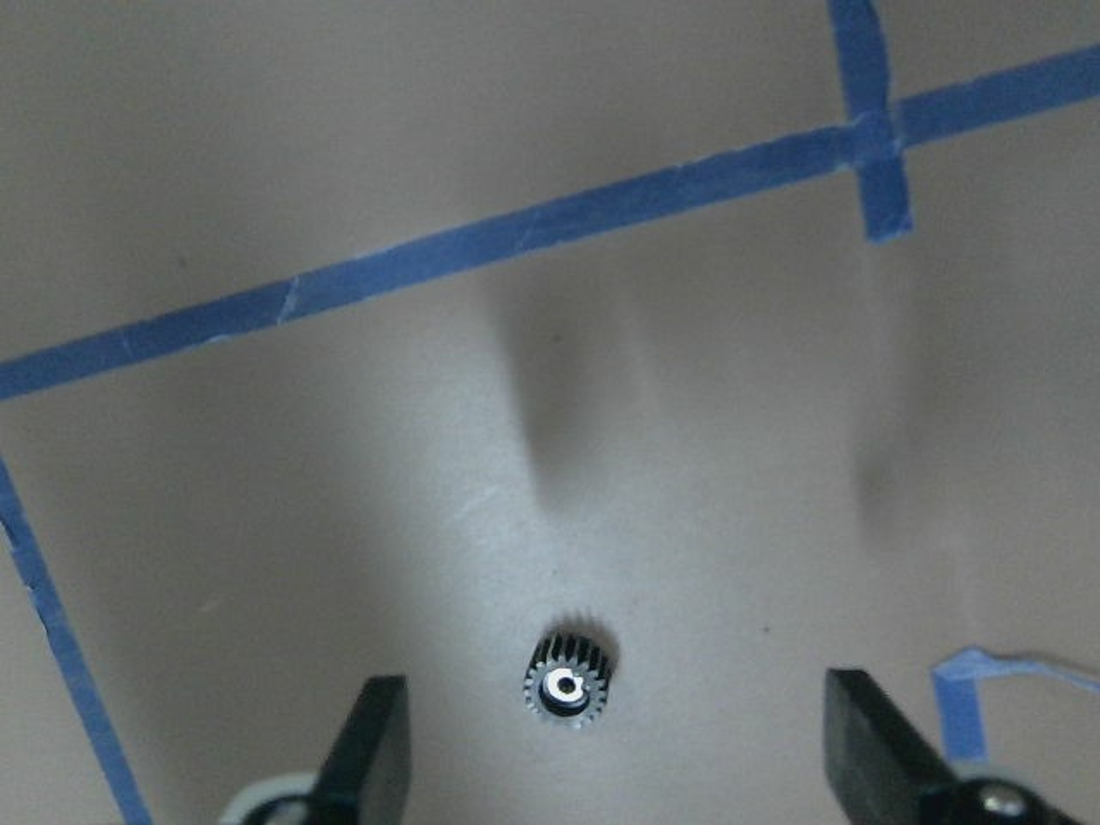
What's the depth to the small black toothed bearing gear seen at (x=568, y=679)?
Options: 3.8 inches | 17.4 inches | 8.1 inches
8.1 inches
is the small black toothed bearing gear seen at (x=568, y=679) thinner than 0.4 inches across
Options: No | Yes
No
